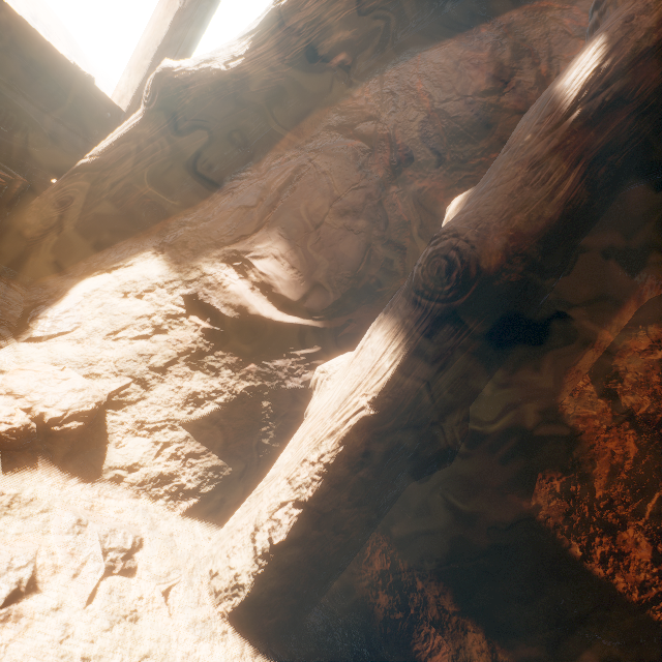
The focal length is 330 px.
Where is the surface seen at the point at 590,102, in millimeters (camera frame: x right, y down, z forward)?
(715, -629, 913)

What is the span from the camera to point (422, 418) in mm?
974

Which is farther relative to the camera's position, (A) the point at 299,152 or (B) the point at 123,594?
(A) the point at 299,152

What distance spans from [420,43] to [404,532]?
2.28 meters

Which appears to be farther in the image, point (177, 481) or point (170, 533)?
point (177, 481)

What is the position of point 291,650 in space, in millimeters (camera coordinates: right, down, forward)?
(-127, 1015, 1053)

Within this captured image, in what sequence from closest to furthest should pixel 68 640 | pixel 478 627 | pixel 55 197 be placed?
pixel 68 640 → pixel 478 627 → pixel 55 197

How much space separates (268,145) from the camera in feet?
5.74

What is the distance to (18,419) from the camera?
961mm

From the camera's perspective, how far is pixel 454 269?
34.7 inches

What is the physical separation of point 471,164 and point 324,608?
1865 millimetres

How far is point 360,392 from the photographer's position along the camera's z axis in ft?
3.22

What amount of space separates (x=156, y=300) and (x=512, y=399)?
155 cm

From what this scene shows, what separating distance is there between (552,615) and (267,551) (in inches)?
44.2

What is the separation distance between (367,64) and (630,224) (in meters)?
1.37

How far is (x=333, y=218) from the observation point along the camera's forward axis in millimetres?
1469

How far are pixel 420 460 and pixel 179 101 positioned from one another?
185 centimetres

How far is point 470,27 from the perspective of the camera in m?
1.55

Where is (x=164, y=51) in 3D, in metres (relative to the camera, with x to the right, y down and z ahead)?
(-1.06, -1.78, 2.10)

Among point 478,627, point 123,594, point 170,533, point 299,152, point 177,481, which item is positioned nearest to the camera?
point 123,594

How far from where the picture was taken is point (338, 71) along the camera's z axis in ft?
5.10

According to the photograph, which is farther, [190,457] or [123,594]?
[190,457]

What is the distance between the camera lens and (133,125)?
64.3 inches
